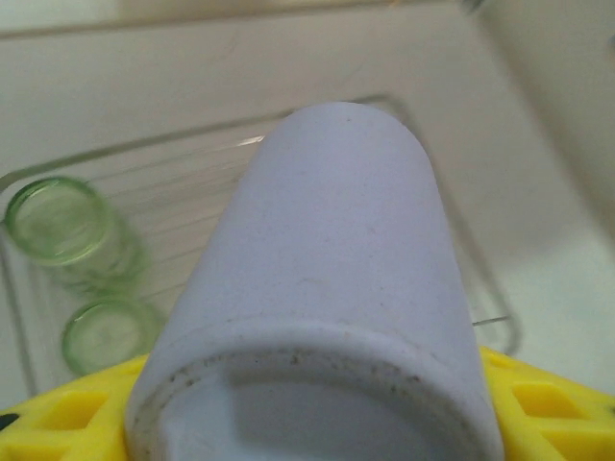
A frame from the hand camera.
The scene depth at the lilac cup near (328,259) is 0.066 meters.
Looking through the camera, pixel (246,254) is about 0.070 meters away.
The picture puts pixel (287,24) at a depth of 0.565 meters.
